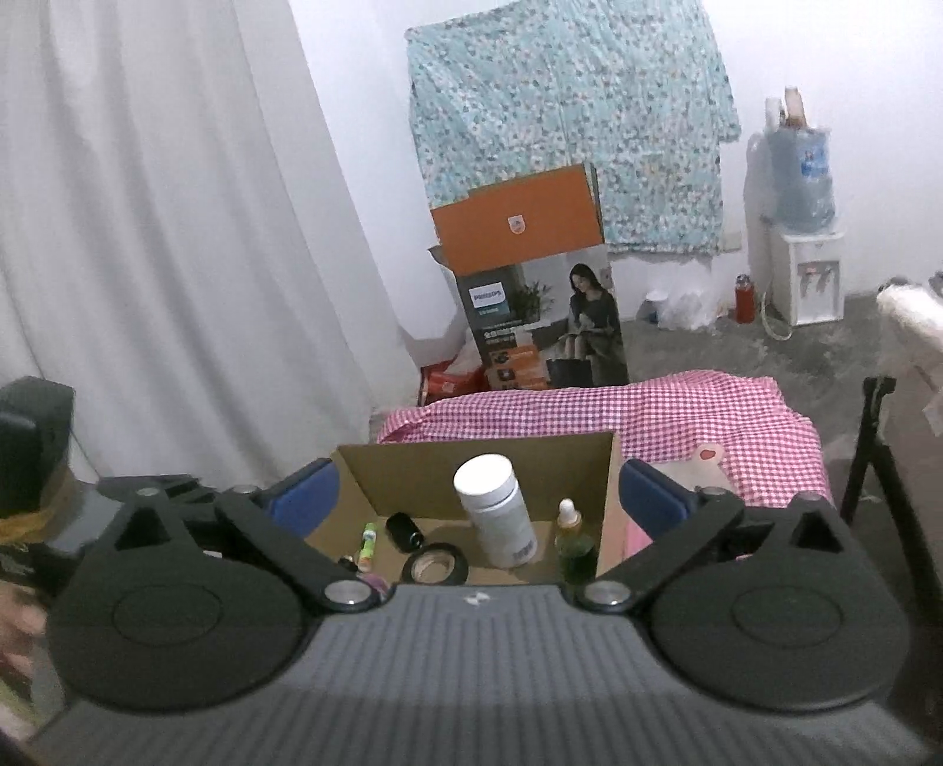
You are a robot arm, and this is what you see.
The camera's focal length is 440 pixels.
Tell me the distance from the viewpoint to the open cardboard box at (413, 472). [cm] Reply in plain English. Along the camera's viewing axis, the open cardboard box at (413, 472) is 46.7 centimeters out.
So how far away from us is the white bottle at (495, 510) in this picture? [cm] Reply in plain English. The depth of the white bottle at (495, 510) is 36.4 centimeters.
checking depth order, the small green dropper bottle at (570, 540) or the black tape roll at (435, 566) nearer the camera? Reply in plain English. Out of the small green dropper bottle at (570, 540) and the black tape roll at (435, 566), closest to the camera is the small green dropper bottle.
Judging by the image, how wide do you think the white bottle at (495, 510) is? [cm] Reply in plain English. The breadth of the white bottle at (495, 510) is about 5.2 centimeters.
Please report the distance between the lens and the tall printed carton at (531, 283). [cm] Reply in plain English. The camera's distance to the tall printed carton at (531, 283) comes out to 122.8 centimeters.
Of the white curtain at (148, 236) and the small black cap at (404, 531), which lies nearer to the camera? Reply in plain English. Checking the white curtain at (148, 236) against the small black cap at (404, 531), the one with less depth is the small black cap.
